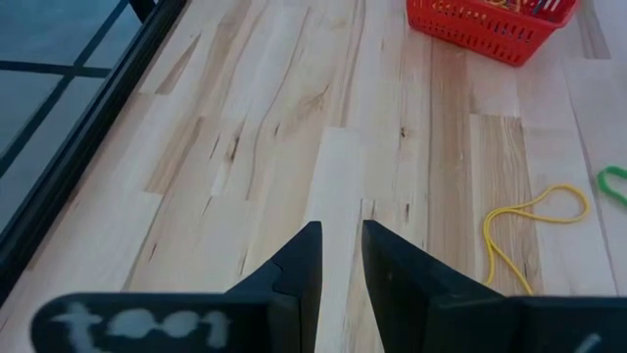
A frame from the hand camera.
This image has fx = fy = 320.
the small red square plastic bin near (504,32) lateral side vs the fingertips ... Right
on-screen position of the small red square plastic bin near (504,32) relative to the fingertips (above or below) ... Above
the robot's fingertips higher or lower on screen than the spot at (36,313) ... Higher
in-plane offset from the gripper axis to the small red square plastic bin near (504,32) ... Right by 6 in / up by 3 in
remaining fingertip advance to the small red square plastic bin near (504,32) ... 9 in
